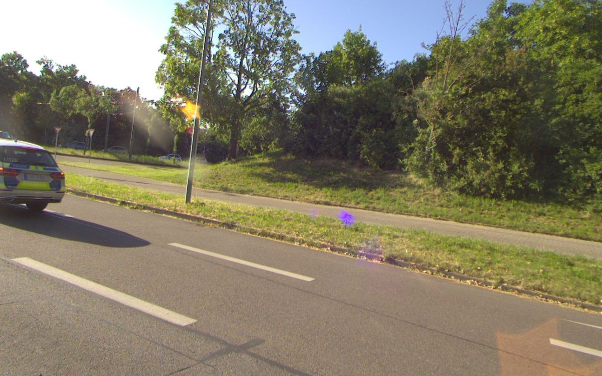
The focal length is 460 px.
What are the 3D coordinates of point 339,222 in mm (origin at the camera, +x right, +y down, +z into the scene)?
(1008, 892, 12562)

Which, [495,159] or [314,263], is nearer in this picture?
[314,263]

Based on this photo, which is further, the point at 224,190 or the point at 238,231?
the point at 224,190

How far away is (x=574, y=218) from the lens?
16.0 m

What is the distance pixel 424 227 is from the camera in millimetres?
13626

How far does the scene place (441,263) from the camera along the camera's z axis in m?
9.28

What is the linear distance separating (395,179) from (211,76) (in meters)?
11.0

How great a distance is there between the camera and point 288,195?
19016 mm

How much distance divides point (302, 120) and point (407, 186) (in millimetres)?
7497

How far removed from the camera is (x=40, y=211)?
9.90 metres

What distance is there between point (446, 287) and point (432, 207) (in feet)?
30.0

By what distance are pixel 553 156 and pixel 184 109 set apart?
17.5m

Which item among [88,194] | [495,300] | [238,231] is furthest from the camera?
[88,194]

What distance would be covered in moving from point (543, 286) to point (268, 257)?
473cm

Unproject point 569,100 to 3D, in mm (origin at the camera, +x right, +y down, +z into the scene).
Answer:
(9625, -3059, 17751)

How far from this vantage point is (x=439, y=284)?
826 cm

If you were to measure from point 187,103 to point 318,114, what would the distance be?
23.2 feet

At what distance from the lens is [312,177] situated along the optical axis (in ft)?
71.3

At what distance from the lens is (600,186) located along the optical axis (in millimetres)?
15993

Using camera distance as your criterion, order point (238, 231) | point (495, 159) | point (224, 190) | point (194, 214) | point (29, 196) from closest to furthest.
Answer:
point (29, 196) → point (238, 231) → point (194, 214) → point (495, 159) → point (224, 190)

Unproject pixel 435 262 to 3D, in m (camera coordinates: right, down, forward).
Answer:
(2.57, 1.39, 9.31)

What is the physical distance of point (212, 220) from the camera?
467 inches

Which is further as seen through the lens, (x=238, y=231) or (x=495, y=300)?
(x=238, y=231)
